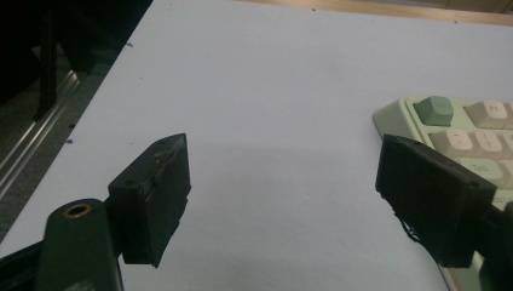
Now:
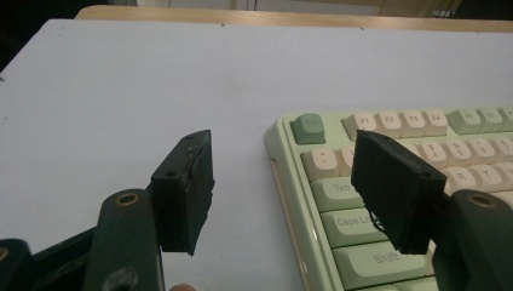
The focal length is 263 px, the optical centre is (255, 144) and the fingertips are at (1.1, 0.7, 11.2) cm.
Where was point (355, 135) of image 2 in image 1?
[481, 122]
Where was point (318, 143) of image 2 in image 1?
[444, 126]
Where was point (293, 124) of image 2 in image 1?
[417, 105]
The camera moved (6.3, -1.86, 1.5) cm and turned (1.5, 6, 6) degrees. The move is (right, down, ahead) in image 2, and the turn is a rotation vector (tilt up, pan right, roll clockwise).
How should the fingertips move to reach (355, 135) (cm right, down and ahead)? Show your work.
Match in image 1: (481, 122)
Lens distortion: small
Corrected for the turn = (481, 122) rotated by (-1.5, -6, -6) degrees = (434, 110)
Disparity in x = 434 - 355 = 79 px
Pixels from centre = 434 - 255 = 179 px
Depth = (focal length * move right - pixels from centre * move ahead) / disparity = (263 * 6.3 - 179 * 1.5) / 79 = (1656.9 - 268.5) / 79 = 1388.4 / 79 = 17.6 cm
Right of the camera = (x - centre x) * depth / focal length = (355 - 255) * 17.6 / 263 = 6.7 cm
Down from the camera = (y - centre y) * depth / focal length = (135 - 144) * 17.6 / 263 = -0.6 cm
Offset = (right, down, depth) - fingertips = (6.7, -0.6, 17.6) - (1.1, 0.7, 11.2) = (5.6, -1.3, 6.4) cm
Between the fingers? no
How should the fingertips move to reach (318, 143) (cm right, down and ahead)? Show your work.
Match in image 1: (444, 126)
Lens distortion: small
Corrected for the turn = (444, 126) rotated by (-1.5, -6, -6) degrees = (402, 117)
Disparity in x = 402 - 318 = 84 px
Pixels from centre = 402 - 255 = 147 px
Depth = (focal length * move right - pixels from centre * move ahead) / disparity = (263 * 6.3 - 147 * 1.5) / 84 = (1656.9 - 220.5) / 84 = 1436.4 / 84 = 17.1 cm
Right of the camera = (x - centre x) * depth / focal length = (318 - 255) * 17.1 / 263 = 4.1 cm
Down from the camera = (y - centre y) * depth / focal length = (143 - 144) * 17.1 / 263 = -0.1 cm
Offset = (right, down, depth) - fingertips = (4.1, -0.1, 17.1) - (1.1, 0.7, 11.2) = (3.0, -0.8, 5.9) cm
Between the fingers? no
